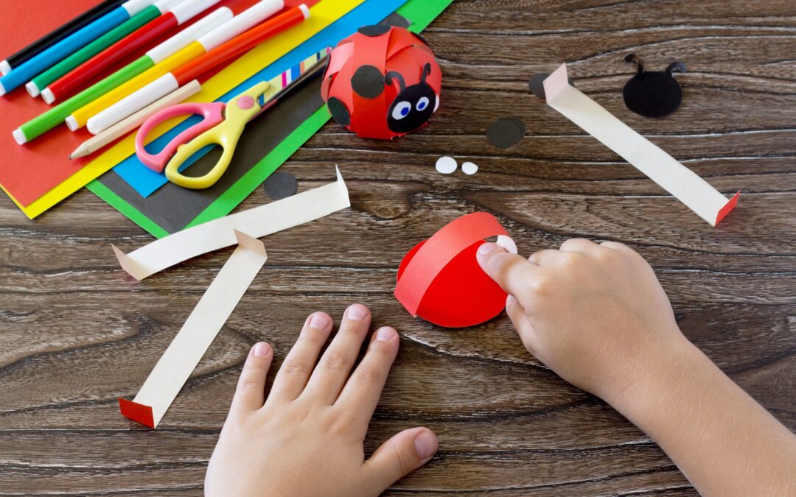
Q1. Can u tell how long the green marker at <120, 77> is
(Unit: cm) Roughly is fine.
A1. 14 cm

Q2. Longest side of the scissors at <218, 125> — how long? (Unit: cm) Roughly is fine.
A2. 12 cm

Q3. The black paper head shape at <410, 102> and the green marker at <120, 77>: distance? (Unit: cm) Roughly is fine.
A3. 17 cm

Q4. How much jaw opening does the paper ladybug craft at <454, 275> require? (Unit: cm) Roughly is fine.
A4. 6 cm

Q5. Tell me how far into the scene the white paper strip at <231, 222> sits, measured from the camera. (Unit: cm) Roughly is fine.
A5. 54 cm

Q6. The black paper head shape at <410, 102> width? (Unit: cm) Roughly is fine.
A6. 3 cm

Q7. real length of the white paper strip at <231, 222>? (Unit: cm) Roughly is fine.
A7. 13 cm

